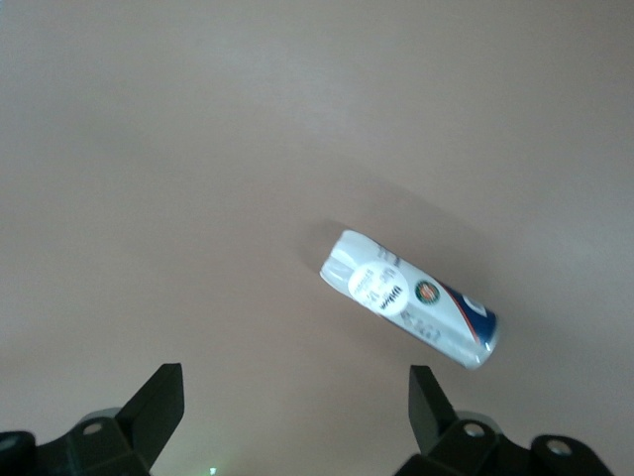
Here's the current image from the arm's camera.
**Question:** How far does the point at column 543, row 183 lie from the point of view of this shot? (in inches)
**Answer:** 18.2 in.

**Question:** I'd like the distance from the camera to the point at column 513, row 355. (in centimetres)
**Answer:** 50.4 cm.

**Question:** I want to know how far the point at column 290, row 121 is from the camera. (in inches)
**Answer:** 19.5 in.

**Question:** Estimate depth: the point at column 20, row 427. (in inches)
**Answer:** 25.6 in.

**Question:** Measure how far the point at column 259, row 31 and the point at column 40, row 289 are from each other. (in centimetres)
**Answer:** 51.0 cm.

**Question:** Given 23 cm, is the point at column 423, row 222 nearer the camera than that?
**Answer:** No.

